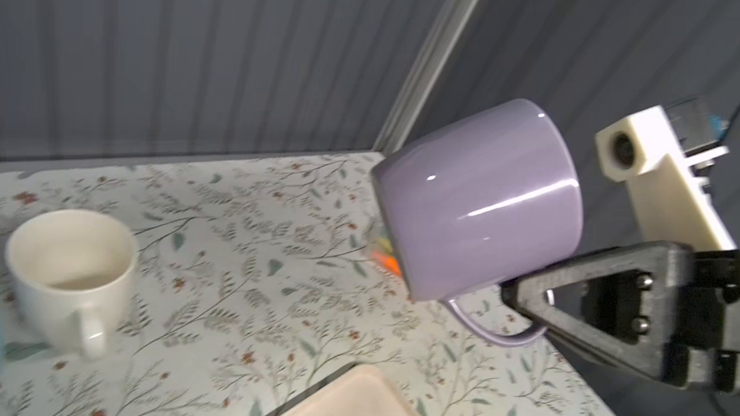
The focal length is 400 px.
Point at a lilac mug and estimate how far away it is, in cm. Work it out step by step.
Location: (480, 202)
Edges: (401, 267), (581, 198)
Size in the image = sqrt((581 - 401)^2 + (267 - 198)^2) = 193 px
Physical size ≈ 8.8 cm
Distance from the camera = focal length * physical size / size in the image = 400 * 8.8 / 193 = 18.2 cm
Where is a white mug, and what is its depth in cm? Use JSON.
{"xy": [73, 270], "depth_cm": 35.3}
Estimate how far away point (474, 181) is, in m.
0.184
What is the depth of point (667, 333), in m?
0.193
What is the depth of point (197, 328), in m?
0.420
